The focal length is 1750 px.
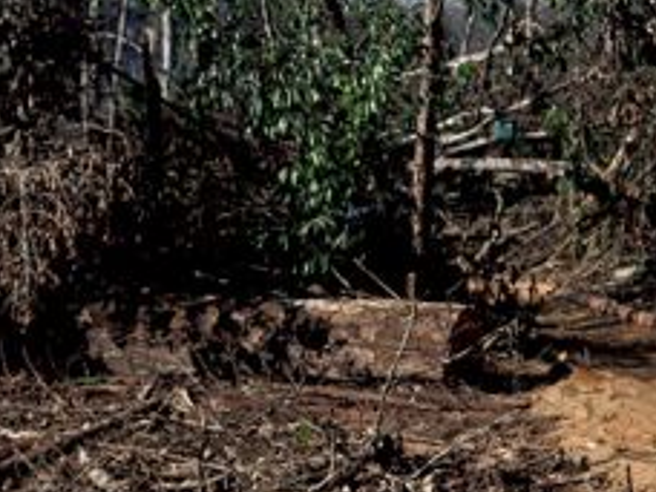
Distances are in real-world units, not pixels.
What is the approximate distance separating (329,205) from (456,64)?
119cm

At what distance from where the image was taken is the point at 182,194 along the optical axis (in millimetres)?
9041

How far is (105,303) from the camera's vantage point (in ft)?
27.9

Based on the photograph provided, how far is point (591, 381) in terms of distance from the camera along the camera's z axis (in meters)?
8.44

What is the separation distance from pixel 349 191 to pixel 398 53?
0.76m

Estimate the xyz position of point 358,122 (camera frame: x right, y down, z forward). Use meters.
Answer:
(0.15, -0.60, 8.59)

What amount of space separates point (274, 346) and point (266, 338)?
0.06m

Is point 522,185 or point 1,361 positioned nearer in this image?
point 1,361

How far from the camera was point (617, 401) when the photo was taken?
799 cm

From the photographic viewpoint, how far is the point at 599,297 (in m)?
10.2

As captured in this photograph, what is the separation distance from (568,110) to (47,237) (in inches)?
147

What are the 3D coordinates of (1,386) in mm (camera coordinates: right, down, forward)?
(-1473, 641, 8197)

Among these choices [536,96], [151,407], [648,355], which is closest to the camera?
[151,407]

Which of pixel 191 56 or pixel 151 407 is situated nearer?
pixel 151 407

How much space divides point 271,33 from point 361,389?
1860 mm

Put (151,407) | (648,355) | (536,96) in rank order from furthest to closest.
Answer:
(536,96)
(648,355)
(151,407)

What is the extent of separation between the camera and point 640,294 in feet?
33.7

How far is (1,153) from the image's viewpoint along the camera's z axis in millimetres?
8519

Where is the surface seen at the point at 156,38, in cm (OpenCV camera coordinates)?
(-361, -440, 3790)

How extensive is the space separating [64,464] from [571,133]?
4.19 m

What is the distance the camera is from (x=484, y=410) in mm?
7997

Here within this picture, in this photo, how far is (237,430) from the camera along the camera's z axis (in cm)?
738
